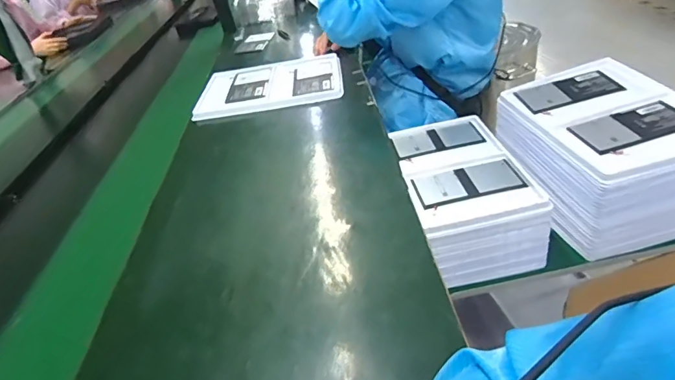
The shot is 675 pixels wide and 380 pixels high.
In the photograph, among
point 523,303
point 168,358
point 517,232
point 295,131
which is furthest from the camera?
point 523,303

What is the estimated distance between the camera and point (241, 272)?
0.519 m

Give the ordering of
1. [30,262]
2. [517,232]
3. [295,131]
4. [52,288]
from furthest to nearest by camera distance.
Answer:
[30,262] > [295,131] > [517,232] > [52,288]

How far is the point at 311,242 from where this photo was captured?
0.548 metres

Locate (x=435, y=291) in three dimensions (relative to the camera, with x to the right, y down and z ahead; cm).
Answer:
(10.3, 10.6, 45.7)

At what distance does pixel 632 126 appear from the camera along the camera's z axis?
0.725m

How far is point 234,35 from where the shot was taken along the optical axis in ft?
4.655

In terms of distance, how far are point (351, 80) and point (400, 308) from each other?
62.6 centimetres

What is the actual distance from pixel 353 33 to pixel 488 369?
2.261ft

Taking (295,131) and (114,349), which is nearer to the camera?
(114,349)

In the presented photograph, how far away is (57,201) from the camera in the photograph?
141.6 centimetres

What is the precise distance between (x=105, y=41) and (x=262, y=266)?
241.0 centimetres

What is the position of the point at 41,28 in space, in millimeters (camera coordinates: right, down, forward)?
(-1468, -799, 2161)

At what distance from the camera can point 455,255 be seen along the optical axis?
0.694 metres

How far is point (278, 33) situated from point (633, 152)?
1.014 m

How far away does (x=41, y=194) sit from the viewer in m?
1.375

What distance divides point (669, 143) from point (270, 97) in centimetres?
72.2

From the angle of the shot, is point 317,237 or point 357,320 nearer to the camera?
point 357,320

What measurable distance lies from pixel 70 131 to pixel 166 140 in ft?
2.612

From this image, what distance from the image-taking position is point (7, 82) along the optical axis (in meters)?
1.756

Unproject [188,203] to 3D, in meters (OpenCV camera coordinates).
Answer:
(-0.216, 0.020, 0.634)

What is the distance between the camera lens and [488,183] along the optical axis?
73.7cm

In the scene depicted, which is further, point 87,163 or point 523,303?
point 87,163
